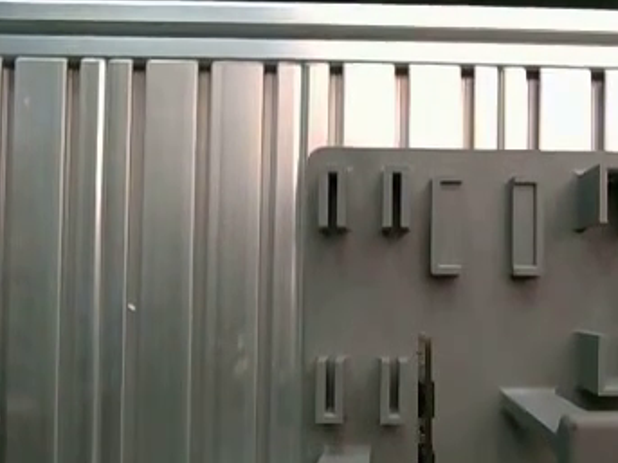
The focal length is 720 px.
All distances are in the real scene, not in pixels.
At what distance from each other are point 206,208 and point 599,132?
9.53 inches

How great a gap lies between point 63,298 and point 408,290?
8.10 inches

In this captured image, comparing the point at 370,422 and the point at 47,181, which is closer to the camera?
the point at 370,422

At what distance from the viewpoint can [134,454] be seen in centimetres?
42.9

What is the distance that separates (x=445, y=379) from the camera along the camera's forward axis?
41.0 centimetres

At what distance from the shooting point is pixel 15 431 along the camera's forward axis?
43.7cm

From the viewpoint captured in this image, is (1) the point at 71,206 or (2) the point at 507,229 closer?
(2) the point at 507,229

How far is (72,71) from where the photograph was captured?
1.508 feet

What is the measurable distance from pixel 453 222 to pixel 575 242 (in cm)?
7.5

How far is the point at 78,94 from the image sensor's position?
457mm

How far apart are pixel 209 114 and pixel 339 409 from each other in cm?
19.4

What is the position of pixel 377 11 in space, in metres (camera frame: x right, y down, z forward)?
(0.042, -0.132, 0.440)

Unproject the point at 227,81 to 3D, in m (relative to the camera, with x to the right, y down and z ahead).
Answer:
(-0.048, -0.089, 0.446)

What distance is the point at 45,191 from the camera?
0.448 m

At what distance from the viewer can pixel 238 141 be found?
0.441m

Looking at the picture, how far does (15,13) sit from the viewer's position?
459 millimetres

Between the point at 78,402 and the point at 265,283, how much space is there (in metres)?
0.133

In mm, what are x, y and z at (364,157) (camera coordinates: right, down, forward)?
(34, -43, 427)

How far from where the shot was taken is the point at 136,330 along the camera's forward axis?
0.435m

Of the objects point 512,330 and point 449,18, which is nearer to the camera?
point 512,330

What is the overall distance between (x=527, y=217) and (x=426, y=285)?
0.071 meters
